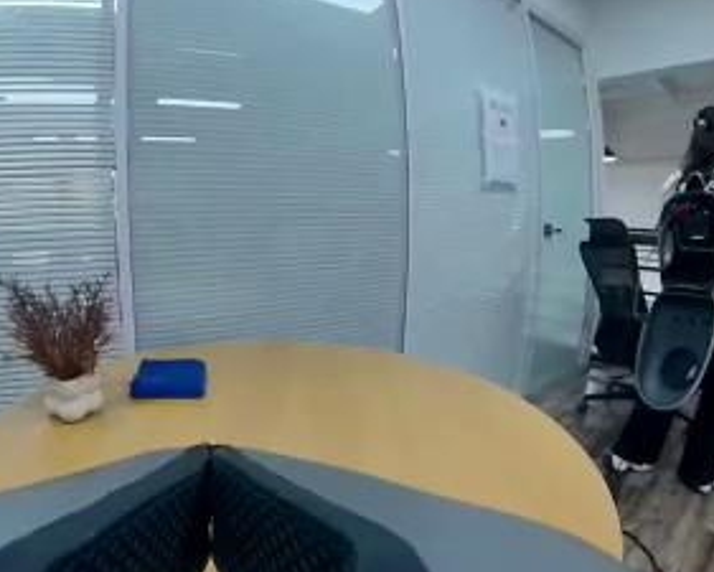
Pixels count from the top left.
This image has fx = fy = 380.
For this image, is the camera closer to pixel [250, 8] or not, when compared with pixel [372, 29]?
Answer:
yes
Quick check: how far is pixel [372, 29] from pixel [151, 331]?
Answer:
Estimated: 134.4 cm.
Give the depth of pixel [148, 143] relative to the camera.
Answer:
About 90.1 cm from the camera.
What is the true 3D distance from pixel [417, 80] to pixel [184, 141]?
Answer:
approx 100.1 cm
